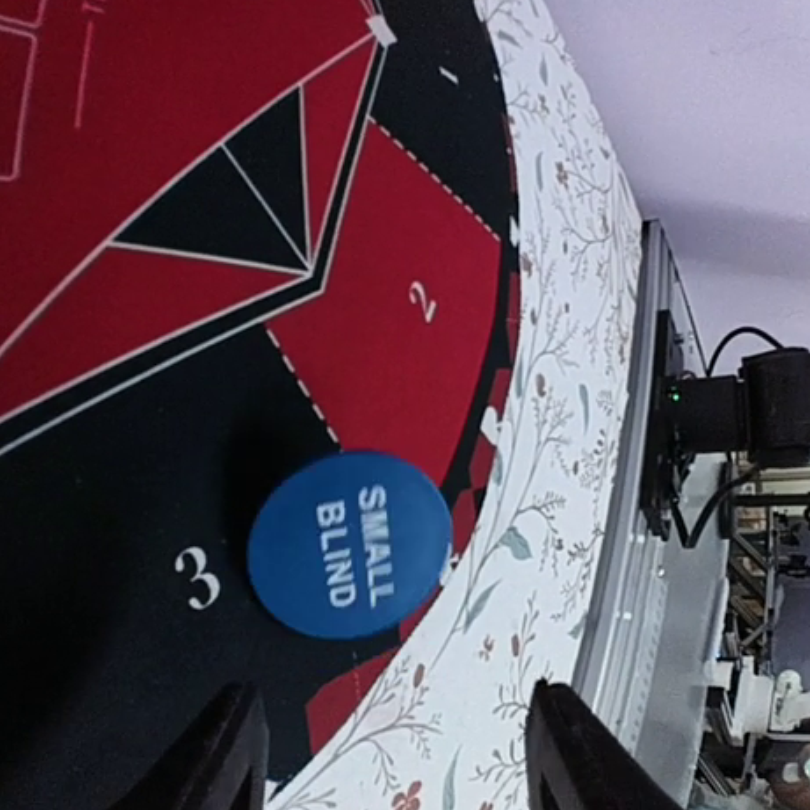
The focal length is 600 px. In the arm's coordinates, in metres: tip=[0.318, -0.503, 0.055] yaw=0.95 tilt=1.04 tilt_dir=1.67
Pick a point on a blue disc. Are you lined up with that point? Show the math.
Blue disc: pixel (352, 538)
Where the gripper would land if lowered vertically: (225, 658)
Error right in the picture ≈ 0.022 m
Error up in the picture ≈ 0.028 m
Picture right, in the arm's axes = (cos(yaw), sin(yaw)) = (cos(0.95), sin(0.95)) = (0.582, 0.813)
Picture up, in the arm's axes = (-sin(yaw), cos(yaw)) = (-0.813, 0.582)
Move = error right * picture right + error up * picture up = 0.022 * (0.582, 0.813) + 0.028 * (-0.813, 0.582) = (-0.010, 0.034) m
Target = tip + move = (0.318, -0.503) + (-0.010, 0.034) = (0.308, -0.469) m
Distance to move = sqrt((-0.010)^2 + 0.034^2) = 0.035 m
Lined up (within 0.02 m)? 0.035 >= 0.02, so no
